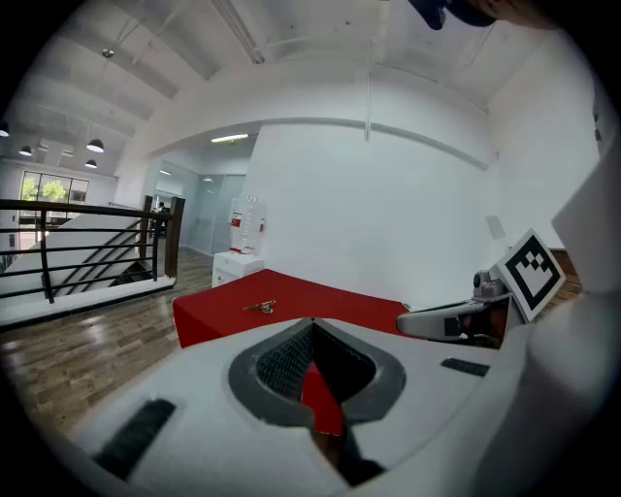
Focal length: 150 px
[request] What distance separates the clip at (259,307) from the spot at pixel (281,223)? No need to be exact. Write numbers in words.
[reply] Seventy-five centimetres
[request] What is the distance between the spot at pixel (343,215) and the spot at pixel (186,242), measured point to point? No need to be exact. Write numbers in words.
[reply] Five hundred thirty-one centimetres
[request] Please tell me the depth of the clip at (259,307) as seen from the camera. No need to be exact. Write numbers in words.
[reply] Sixty centimetres
[request] In this picture, how far from the camera is the spot at pixel (343,215)? No need to be exact. Write numbers in words.
[reply] One hundred eight centimetres
[request] Judging from the image, how far is the spot at pixel (181,215) from the spot at pixel (203,215)? No need to be exact. Write numbers in words.
[reply] Two hundred sixty-eight centimetres
[request] Work out how far the spot at pixel (207,198) is from the camera's viewpoint. No need to be exact. Write numbers in words.
[reply] Three hundred eighty-six centimetres
